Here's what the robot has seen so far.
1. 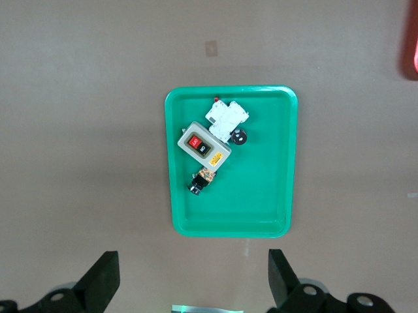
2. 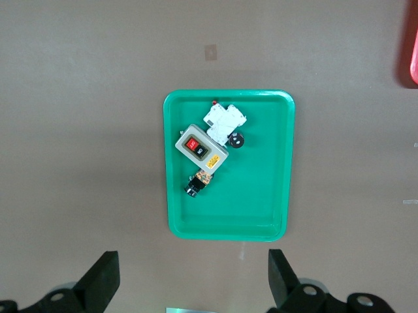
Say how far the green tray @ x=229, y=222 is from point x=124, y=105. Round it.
It's about 35 centimeters.
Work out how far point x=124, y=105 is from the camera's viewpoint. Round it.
I'd estimate 55 centimeters.
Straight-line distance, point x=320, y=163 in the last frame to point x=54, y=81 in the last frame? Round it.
60 centimeters or so.
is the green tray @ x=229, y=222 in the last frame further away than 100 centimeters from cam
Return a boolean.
false
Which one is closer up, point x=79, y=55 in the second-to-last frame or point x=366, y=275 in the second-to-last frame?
The nearer one is point x=79, y=55 in the second-to-last frame.
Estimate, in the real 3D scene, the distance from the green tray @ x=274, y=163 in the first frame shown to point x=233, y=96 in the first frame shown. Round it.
Approximately 17 centimeters.
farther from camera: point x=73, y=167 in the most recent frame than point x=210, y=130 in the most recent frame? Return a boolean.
true
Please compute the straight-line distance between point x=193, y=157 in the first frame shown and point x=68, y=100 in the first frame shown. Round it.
roughly 31 centimeters
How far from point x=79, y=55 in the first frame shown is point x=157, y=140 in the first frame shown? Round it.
I'd say 23 centimeters.
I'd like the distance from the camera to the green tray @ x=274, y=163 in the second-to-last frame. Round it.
Close to 55 centimeters.
